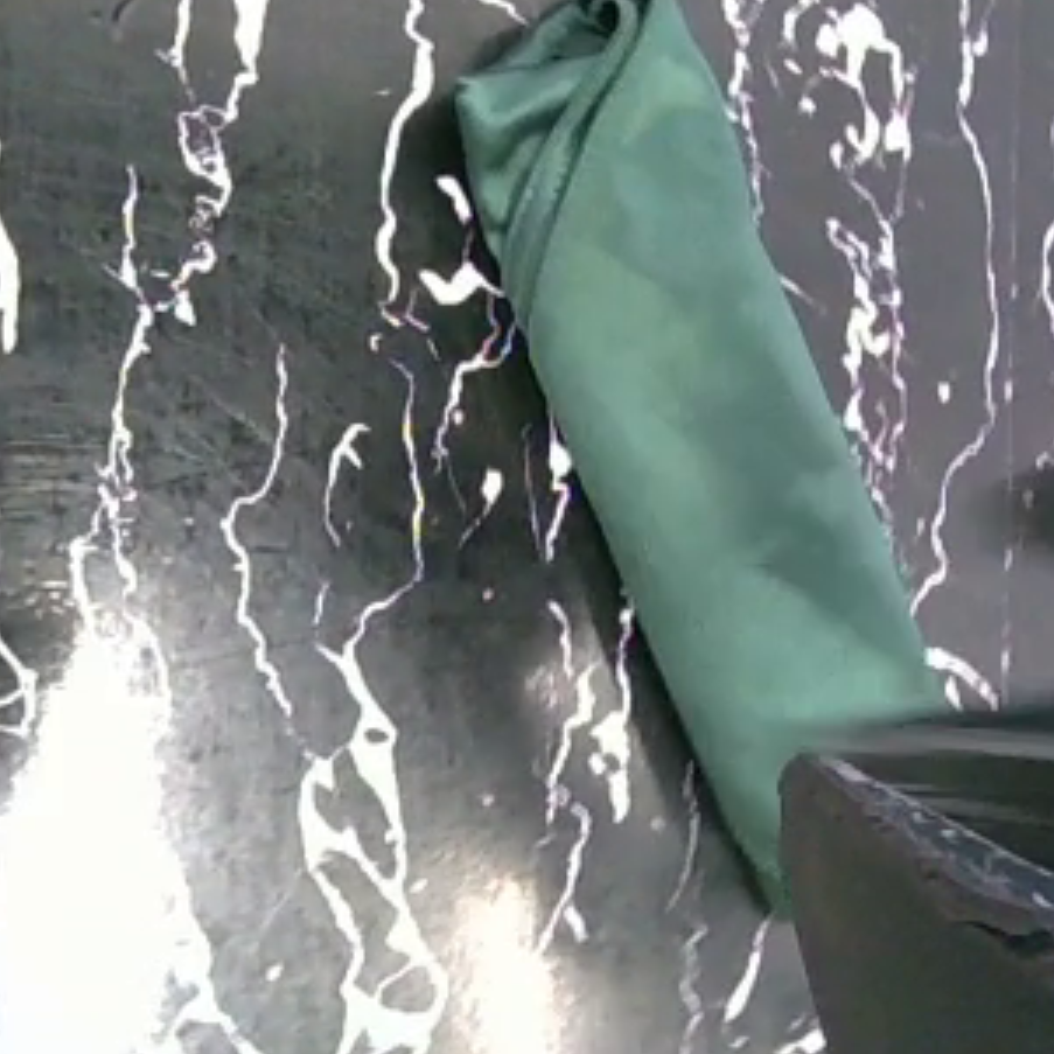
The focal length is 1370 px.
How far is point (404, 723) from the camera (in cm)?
31.9
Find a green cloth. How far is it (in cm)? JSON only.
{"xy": [705, 442], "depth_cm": 32.3}
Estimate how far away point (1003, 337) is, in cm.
40.6
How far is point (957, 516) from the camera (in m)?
0.399
